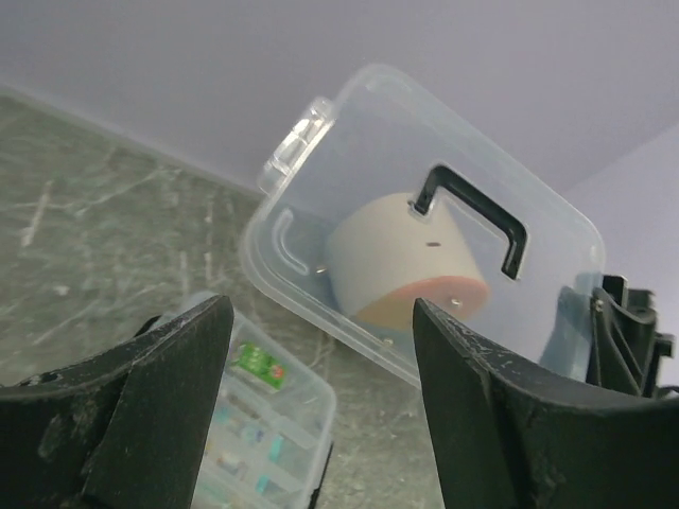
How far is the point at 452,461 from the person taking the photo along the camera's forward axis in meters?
0.097

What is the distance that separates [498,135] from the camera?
76.7cm

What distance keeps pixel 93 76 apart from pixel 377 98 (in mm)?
512

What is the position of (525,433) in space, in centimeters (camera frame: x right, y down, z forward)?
(2.8, 2.6, 6.1)

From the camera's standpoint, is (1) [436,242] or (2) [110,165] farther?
(2) [110,165]

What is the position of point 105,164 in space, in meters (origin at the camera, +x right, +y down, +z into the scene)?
(-0.338, -0.134, 0.599)

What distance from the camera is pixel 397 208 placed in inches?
9.49

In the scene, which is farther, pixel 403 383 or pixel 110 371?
pixel 403 383

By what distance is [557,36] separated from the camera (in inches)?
24.41

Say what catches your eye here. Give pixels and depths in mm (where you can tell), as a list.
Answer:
- clear lid [318, 175]
- beige-and-orange roll [408, 264]
- black handle [485, 203]: 262 mm
- open box [270, 419]: 431 mm

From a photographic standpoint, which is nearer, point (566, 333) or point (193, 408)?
point (193, 408)

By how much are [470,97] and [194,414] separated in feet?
2.312

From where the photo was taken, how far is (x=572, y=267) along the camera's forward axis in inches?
10.73

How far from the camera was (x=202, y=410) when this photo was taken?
0.381ft

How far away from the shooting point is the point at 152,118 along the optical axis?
0.641m

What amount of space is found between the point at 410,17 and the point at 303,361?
1.727 ft

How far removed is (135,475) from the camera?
0.258 feet

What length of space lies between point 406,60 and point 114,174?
464 millimetres
